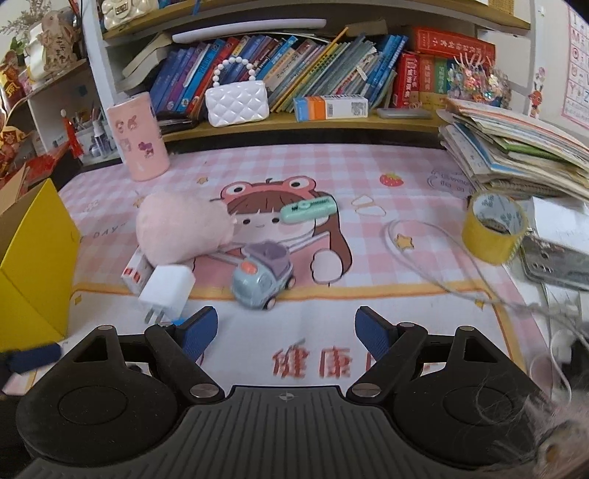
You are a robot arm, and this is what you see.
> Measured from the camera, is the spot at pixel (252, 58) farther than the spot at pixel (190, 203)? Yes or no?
yes
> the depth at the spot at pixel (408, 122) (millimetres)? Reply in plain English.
Roughly 481 millimetres.
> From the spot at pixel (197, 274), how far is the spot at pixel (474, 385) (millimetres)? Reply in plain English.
Just about 274 millimetres.
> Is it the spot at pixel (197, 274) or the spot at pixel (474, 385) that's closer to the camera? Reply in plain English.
The spot at pixel (474, 385) is closer to the camera.
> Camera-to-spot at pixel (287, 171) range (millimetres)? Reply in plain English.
I'd estimate 430 millimetres.
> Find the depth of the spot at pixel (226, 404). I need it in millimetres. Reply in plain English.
It's 52 millimetres away.
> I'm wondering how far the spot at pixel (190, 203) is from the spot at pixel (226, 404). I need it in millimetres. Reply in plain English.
I get 234 millimetres.
